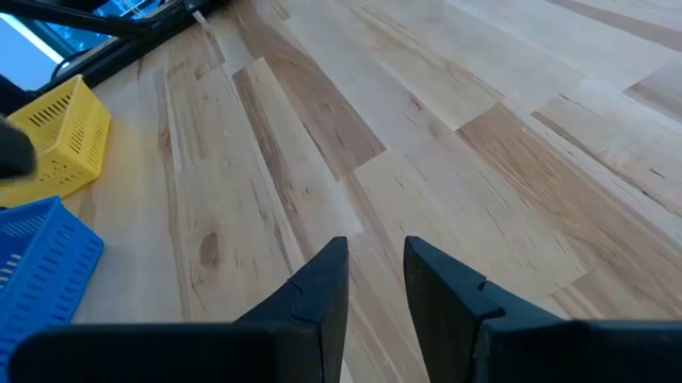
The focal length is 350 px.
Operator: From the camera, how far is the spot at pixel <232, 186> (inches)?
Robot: Maybe 11.6 in.
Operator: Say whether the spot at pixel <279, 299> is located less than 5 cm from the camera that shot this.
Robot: No
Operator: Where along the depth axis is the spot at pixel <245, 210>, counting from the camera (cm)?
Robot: 27.2 cm.
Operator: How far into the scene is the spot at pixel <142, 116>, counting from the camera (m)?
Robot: Roughly 0.430 m from the viewpoint.
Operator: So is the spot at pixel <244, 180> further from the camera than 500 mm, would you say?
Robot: No
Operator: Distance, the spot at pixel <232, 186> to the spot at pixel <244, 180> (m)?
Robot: Around 0.012 m, point to point.
